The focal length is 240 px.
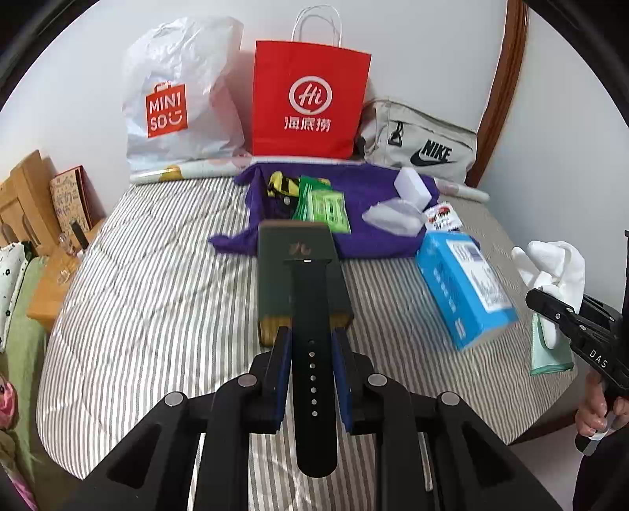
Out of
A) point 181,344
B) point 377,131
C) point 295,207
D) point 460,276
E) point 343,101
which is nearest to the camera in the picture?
point 181,344

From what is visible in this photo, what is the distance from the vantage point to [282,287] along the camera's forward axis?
0.200 meters

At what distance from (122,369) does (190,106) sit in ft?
1.339

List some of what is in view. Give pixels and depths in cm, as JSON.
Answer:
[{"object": "black rubber watch strap", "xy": [313, 354], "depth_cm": 11.8}, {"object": "striped bed", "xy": [157, 283], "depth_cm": 25.5}]

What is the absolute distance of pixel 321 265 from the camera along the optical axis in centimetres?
15.3

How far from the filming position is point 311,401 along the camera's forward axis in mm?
103

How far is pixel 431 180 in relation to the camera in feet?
1.432

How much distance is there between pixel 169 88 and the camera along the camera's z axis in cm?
27.1

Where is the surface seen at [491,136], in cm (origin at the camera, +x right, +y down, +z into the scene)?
(60.0, -45.3, 53.7)

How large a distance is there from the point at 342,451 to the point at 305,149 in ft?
1.730

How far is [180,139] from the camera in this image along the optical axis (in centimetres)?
34.6

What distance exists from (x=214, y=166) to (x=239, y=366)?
36.0 cm

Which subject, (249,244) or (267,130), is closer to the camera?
(249,244)

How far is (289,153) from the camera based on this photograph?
0.479 meters

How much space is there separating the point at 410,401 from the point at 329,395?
0.048 m

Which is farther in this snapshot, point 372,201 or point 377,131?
point 377,131

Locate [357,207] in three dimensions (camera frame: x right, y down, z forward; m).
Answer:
(0.080, -0.113, 0.398)

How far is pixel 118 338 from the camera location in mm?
198
